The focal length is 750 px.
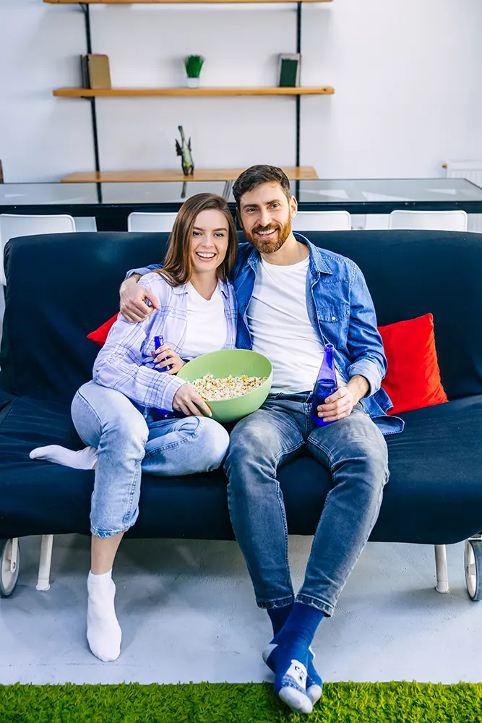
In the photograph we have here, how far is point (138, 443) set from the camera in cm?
187

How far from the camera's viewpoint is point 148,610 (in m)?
2.03

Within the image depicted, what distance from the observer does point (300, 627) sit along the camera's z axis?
5.49ft

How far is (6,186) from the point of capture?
154 inches

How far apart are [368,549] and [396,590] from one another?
0.21m

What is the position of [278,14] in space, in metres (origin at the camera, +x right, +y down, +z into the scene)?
(0.26, -2.43, 5.25)

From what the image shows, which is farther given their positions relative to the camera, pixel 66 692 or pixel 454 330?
pixel 454 330

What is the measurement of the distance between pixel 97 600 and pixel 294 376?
809mm

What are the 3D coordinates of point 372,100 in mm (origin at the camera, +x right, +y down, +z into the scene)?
(955, -1896, 5438)

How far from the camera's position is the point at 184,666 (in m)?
1.82

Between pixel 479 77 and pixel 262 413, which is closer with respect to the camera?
pixel 262 413

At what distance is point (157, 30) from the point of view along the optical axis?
5.29m

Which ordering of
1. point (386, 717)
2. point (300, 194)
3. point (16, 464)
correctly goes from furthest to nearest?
1. point (300, 194)
2. point (16, 464)
3. point (386, 717)

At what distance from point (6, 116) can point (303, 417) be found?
4.36 meters

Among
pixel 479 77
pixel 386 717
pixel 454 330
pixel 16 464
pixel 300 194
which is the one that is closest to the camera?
pixel 386 717

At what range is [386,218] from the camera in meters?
5.03

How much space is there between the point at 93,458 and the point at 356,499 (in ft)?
2.34

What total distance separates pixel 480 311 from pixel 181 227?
1005 mm

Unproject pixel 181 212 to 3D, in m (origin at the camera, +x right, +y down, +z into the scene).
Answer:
(-0.18, -0.44, 2.19)

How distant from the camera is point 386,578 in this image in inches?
85.2

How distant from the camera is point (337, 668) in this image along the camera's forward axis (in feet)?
5.93

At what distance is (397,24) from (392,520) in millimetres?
4431

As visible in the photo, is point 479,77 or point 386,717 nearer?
point 386,717
